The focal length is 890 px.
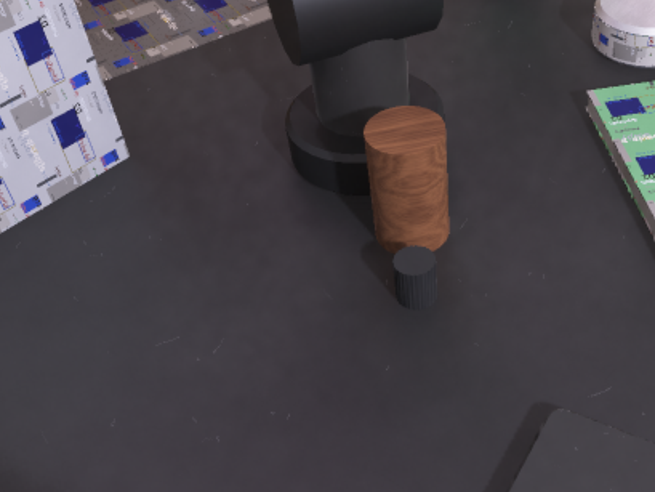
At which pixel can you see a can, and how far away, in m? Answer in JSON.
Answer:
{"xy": [647, 23], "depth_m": 0.663}

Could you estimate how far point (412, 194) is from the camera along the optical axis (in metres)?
0.527

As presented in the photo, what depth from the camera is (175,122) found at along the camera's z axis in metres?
0.700

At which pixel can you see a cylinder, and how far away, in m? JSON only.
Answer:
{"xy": [407, 177], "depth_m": 0.518}

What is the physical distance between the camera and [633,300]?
510mm

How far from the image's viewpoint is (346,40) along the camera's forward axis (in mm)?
542

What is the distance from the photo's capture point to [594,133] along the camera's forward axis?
24.80 inches

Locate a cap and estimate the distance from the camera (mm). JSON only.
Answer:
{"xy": [415, 278], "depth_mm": 509}

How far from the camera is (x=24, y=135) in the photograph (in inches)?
23.91

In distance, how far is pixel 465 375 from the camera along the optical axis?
486 mm
